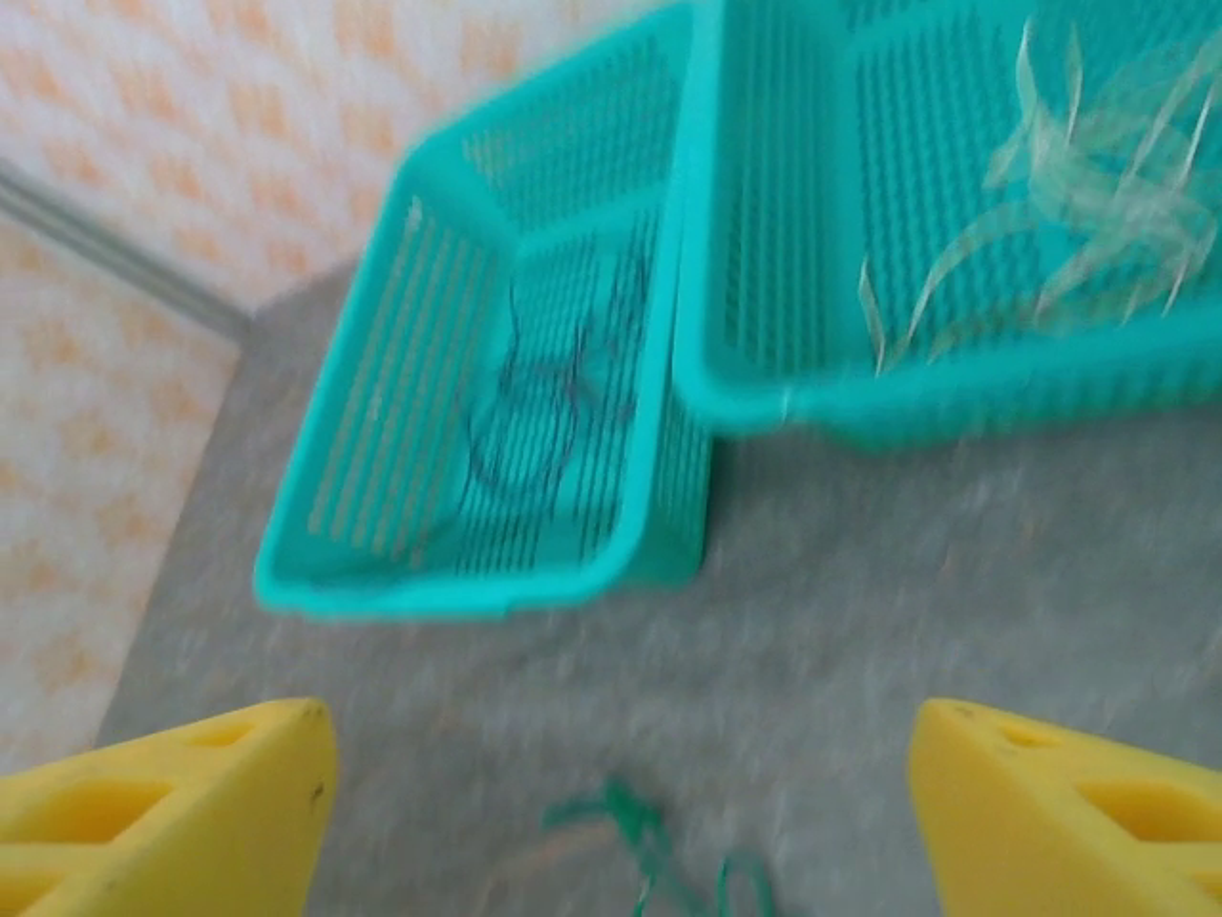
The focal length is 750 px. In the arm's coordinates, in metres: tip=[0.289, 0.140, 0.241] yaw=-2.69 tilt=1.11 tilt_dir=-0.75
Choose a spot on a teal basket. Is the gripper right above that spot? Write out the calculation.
Teal basket: at (499, 457)
Spot straight below the gripper: (1006, 833)
Offset right in the image ≈ -0.253 m
Offset up in the image ≈ 0.230 m
Image right, in the arm's axes = (cos(yaw), sin(yaw)) = (cos(-2.69), sin(-2.69)) = (-0.900, -0.436)
Image up, in the arm's axes = (-sin(yaw), cos(yaw)) = (0.436, -0.900)
Move = offset right × image right + offset up × image up = -0.253 × (-0.900, -0.436) + 0.230 × (0.436, -0.900) = (0.328, -0.097) m
New position = tip + move = (0.289, 0.140) + (0.328, -0.097) = (0.617, 0.043) m
Distance to move = √(0.328² + (-0.097)²) = 0.342 m
Lined up (within 0.02 m)? 0.342 ≥ 0.02, so no
